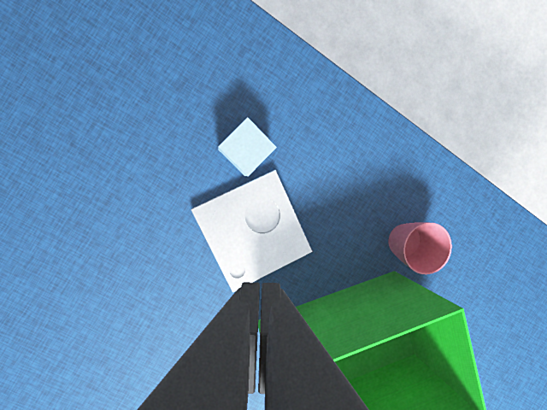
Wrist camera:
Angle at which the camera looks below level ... 79°
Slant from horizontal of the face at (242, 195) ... 0°
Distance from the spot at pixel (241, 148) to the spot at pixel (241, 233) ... 8 centimeters
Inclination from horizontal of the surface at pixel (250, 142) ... 0°
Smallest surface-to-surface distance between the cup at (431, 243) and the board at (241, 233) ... 8 centimeters
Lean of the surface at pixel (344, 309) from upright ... 0°
